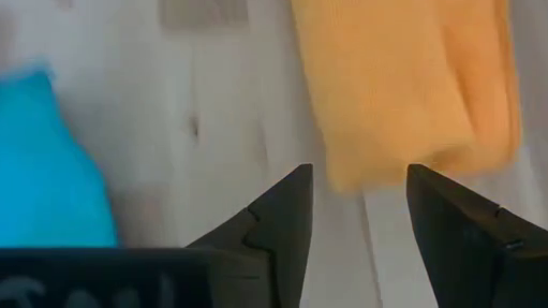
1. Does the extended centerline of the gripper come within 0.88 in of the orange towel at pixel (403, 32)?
no
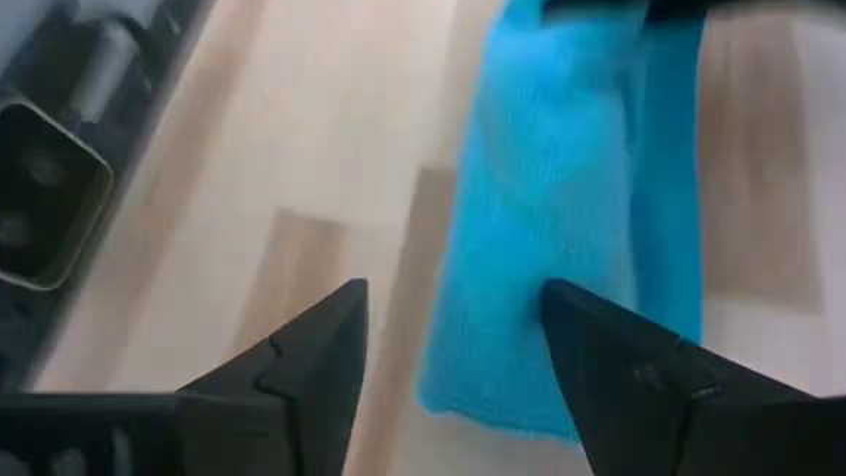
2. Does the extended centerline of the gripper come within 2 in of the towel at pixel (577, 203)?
yes
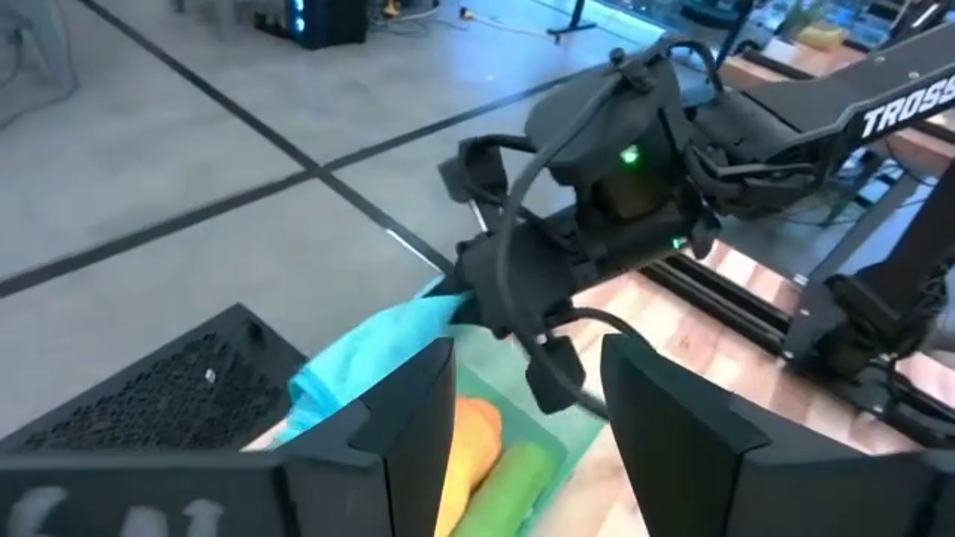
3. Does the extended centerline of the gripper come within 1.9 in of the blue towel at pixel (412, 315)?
no
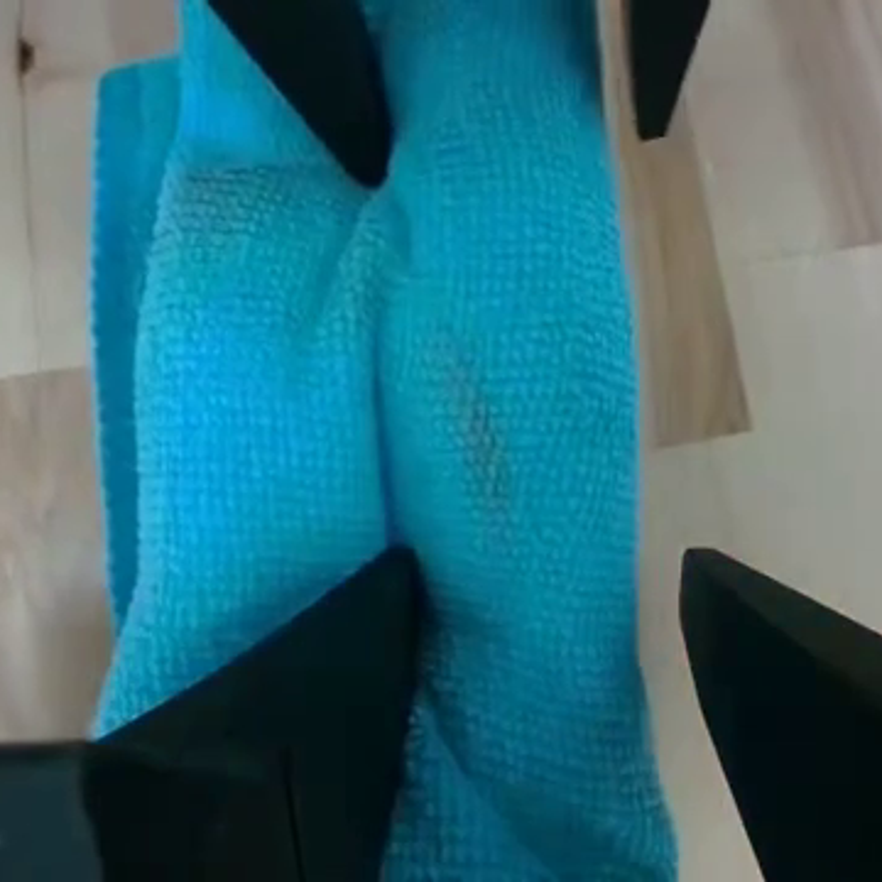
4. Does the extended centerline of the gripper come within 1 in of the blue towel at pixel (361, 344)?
no
